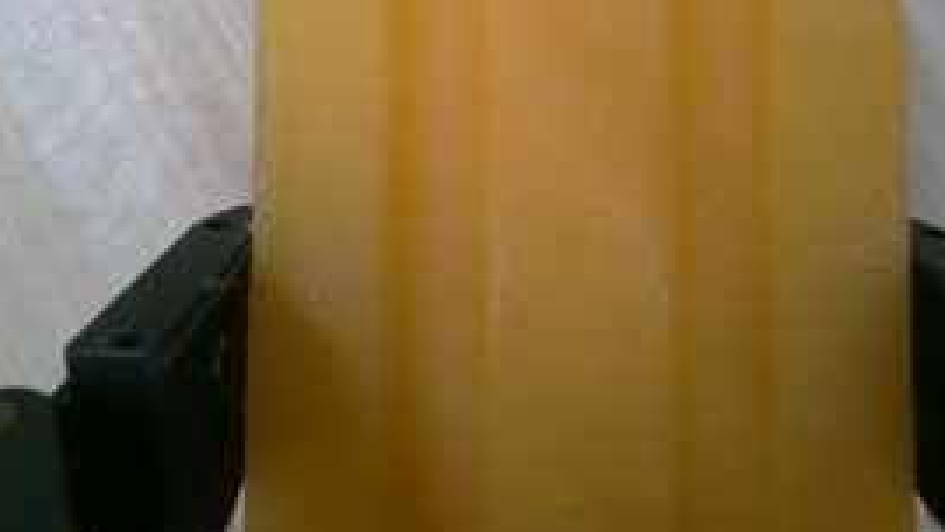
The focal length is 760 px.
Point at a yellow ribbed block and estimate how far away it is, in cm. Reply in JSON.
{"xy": [582, 316], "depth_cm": 7.5}
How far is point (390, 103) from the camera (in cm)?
7.7
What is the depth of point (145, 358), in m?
0.06
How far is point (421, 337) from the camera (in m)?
0.08
